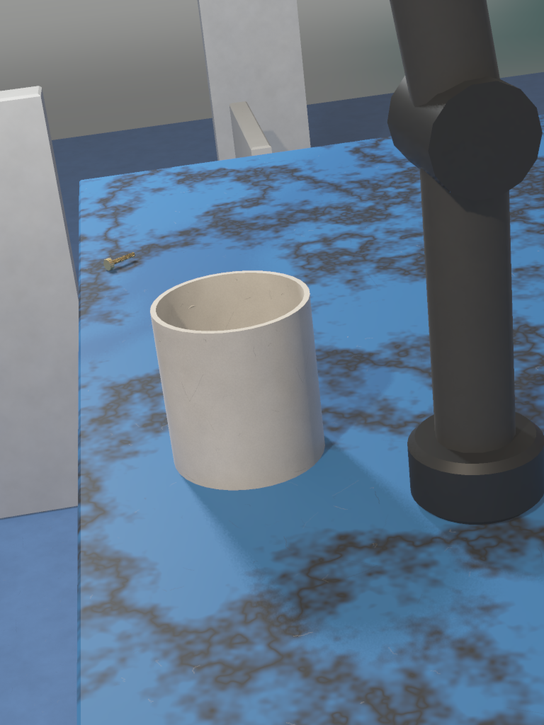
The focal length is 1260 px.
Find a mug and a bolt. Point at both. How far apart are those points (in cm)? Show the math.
Mug: at (239, 379), depth ≈ 65.3 cm
Bolt: at (111, 263), depth ≈ 101.3 cm
Gap in the image plane ≈ 14.3 cm
Depth gap = 101.3 - 65.3 = 36.0 cm
Total distance = √(gap in the image plane² + depth gap²) = √(14.3² + 36.0²) = 38.7 cm
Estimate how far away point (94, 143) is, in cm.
486.9
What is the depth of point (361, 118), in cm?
478.1
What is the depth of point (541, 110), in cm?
460.9
